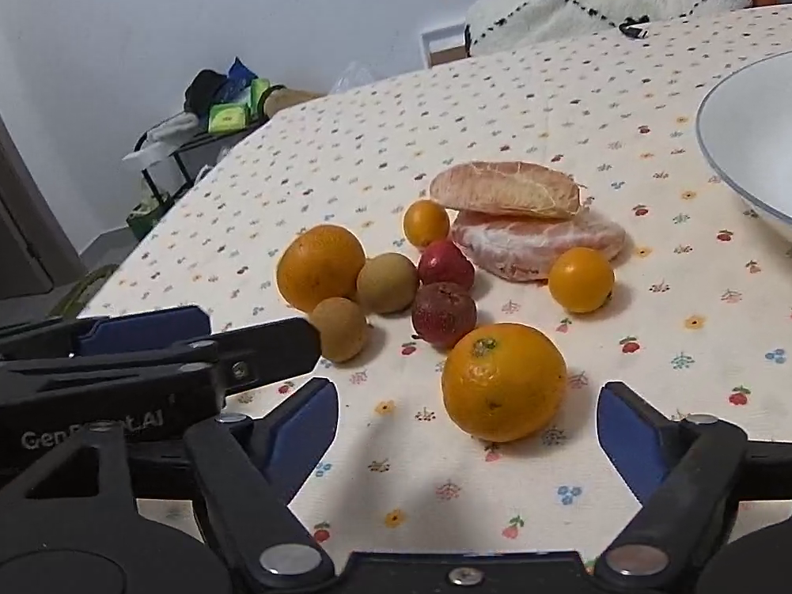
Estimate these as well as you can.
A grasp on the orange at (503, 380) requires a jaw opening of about 3.8 cm.
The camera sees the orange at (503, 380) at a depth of 17.3 cm.
